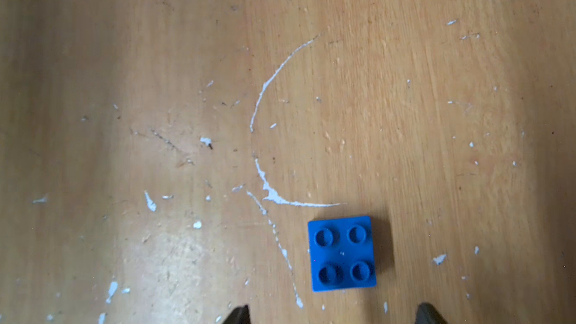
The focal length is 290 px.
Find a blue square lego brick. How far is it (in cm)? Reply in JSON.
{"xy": [341, 253], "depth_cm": 13.8}
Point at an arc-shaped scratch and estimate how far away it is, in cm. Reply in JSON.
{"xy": [265, 87], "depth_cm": 17.2}
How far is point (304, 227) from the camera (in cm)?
15.9
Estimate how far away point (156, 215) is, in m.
0.163
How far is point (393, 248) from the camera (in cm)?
15.6
